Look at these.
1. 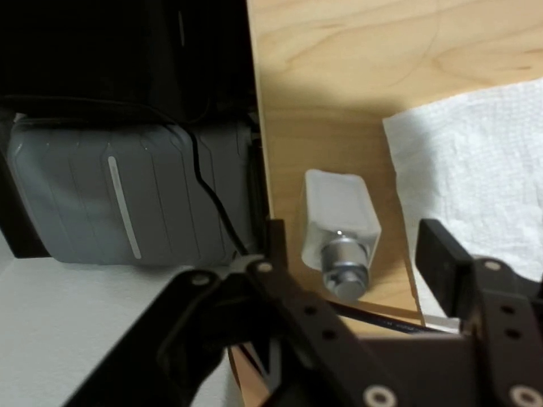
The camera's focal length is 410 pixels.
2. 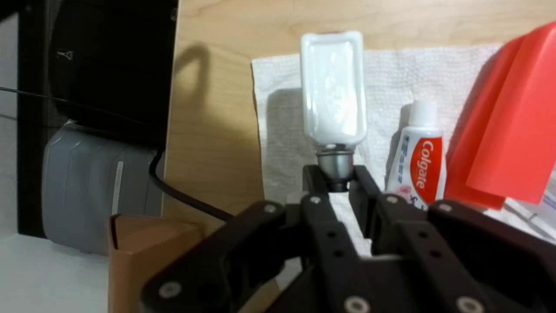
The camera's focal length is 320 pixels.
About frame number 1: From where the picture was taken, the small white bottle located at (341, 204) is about 18.8 centimetres away.
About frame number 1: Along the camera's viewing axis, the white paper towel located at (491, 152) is 20.8 centimetres out.
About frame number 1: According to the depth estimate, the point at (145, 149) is 81.8 centimetres from the camera.
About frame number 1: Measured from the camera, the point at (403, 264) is 24.8 centimetres away.
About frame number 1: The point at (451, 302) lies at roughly 13.9 centimetres from the camera.
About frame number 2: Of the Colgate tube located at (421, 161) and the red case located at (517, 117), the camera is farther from the Colgate tube.
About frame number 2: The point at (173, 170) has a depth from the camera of 24.8 centimetres.
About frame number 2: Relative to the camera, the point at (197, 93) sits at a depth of 23.7 centimetres.
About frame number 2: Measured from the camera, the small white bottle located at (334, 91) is 15.6 centimetres away.
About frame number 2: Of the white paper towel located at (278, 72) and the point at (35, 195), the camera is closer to the white paper towel located at (278, 72).
